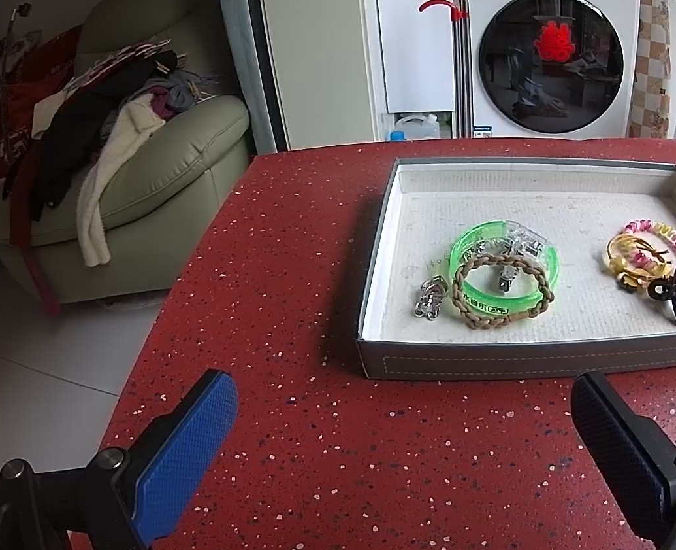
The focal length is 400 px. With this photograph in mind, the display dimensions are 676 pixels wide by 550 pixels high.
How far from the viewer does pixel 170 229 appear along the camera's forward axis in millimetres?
931

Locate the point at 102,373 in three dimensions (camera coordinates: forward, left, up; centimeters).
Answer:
(101.9, 70.4, -28.8)

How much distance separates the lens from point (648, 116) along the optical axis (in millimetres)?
1045

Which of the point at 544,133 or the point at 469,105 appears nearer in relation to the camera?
the point at 469,105

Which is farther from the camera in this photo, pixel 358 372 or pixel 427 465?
pixel 358 372

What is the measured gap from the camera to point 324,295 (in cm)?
29.1

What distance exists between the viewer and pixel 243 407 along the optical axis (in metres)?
0.230

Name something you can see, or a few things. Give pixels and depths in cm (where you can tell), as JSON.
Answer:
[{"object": "grey tray", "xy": [569, 358], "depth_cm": 18.1}, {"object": "sofa", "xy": [151, 176], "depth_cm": 83.4}, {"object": "yellow ring", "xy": [625, 265]}, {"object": "small silver charm", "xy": [430, 301], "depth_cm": 25.1}, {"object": "green bangle", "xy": [530, 235]}, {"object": "braided brown bracelet", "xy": [543, 291]}]

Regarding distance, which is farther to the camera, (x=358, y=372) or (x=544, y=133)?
(x=544, y=133)

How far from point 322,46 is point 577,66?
804 mm

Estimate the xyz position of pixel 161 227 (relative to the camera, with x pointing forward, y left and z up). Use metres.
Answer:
(0.926, 0.440, 0.110)

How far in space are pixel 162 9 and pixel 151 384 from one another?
146.6cm

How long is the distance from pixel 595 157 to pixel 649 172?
0.328 feet

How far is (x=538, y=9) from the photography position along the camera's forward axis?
0.908m

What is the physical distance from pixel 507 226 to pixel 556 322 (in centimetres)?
7.9

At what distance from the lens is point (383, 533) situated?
0.159 metres

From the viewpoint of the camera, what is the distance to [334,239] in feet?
1.118

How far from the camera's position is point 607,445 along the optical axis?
0.071 meters
